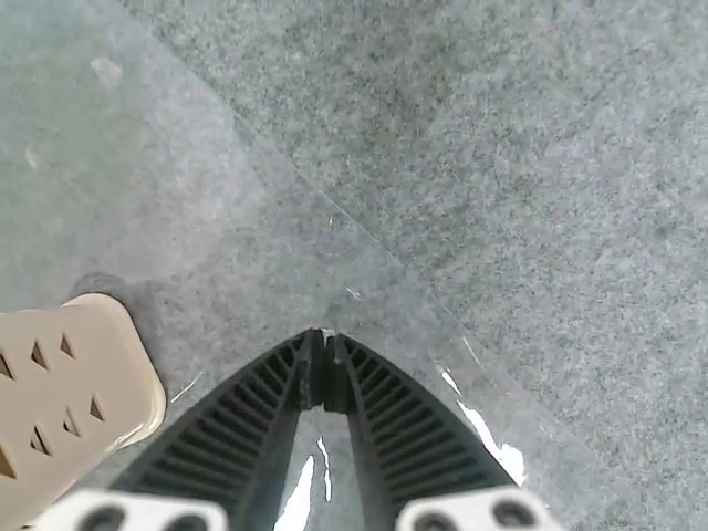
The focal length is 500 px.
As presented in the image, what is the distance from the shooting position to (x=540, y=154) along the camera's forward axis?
0.731 ft

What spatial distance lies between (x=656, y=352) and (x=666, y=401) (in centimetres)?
2.4

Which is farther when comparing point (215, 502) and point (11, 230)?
point (11, 230)

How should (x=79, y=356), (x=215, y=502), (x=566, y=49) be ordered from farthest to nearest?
(x=566, y=49) > (x=79, y=356) > (x=215, y=502)

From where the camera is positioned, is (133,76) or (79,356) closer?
(79,356)

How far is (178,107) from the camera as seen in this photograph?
8.96 inches

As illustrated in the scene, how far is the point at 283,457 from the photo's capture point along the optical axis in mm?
107

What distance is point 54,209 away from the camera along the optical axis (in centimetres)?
23.4

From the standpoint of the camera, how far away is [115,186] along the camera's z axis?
0.232m

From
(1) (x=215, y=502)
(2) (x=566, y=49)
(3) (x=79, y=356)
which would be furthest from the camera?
(2) (x=566, y=49)

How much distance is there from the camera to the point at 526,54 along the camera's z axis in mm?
219

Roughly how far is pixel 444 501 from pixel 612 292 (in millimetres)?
182

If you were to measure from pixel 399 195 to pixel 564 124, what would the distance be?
0.079 meters

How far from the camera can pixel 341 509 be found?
240mm

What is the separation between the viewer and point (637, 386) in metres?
0.230

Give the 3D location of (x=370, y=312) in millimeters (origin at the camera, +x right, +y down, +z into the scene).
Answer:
(2, 22, 232)

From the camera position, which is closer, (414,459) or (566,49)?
(414,459)

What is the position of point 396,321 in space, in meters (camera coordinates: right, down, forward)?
(0.014, 0.026, 0.232)

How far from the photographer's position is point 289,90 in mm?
225

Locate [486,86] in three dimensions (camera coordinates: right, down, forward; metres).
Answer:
(0.053, -0.079, 0.221)

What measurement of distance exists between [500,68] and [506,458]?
0.586 feet

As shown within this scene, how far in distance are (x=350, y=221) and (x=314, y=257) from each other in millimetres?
23

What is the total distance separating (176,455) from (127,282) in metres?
0.170
